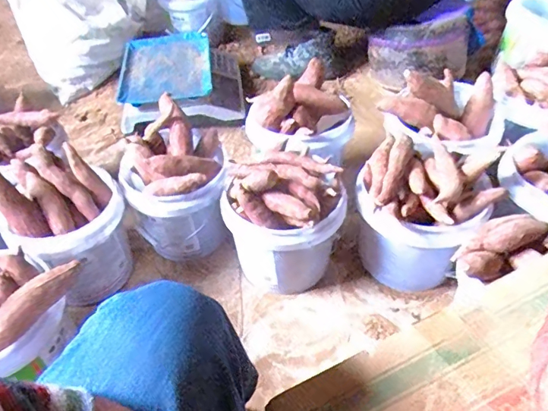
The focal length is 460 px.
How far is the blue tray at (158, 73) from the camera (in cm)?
121.0
